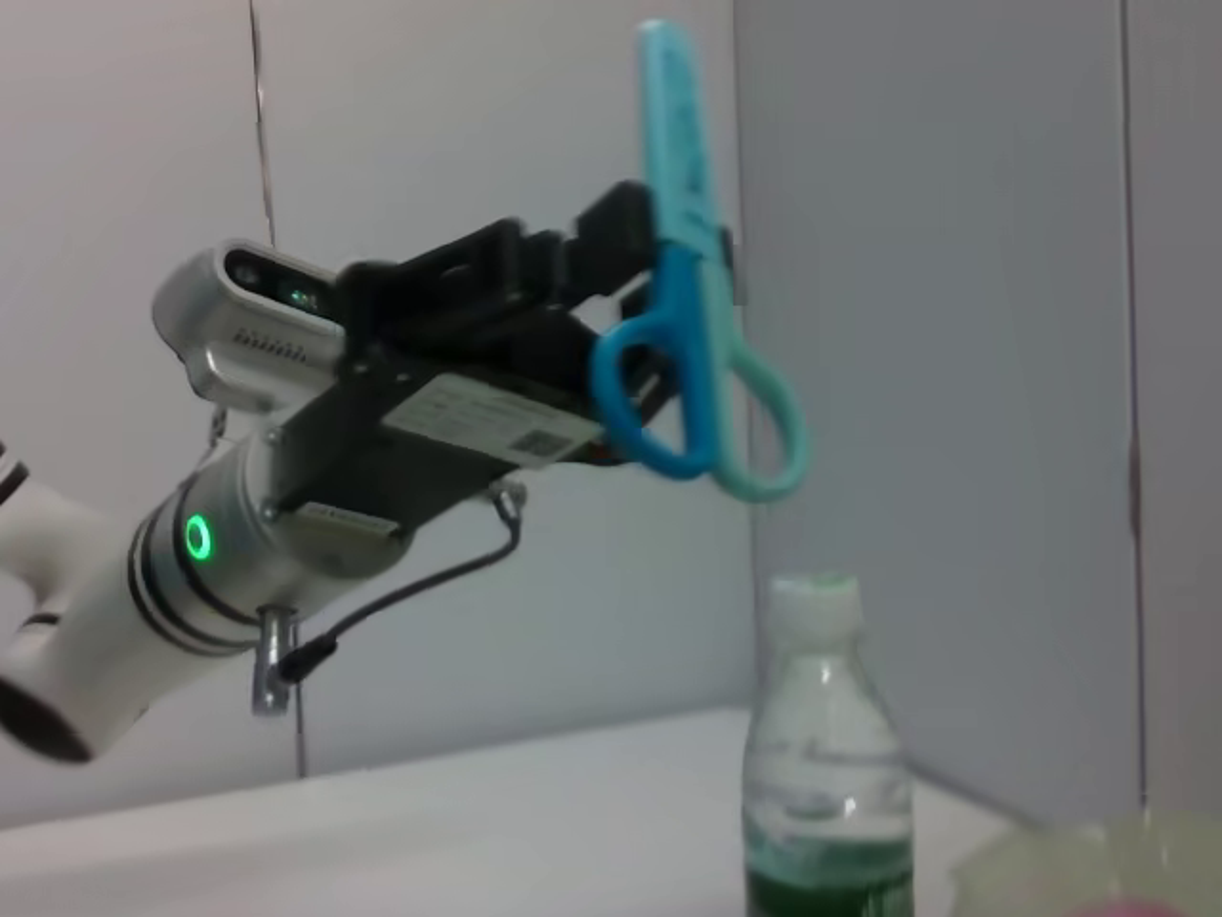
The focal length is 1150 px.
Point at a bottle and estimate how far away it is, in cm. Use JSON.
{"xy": [823, 763], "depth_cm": 39.0}
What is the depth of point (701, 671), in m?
0.94
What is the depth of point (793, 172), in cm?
85.5
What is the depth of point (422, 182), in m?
0.83
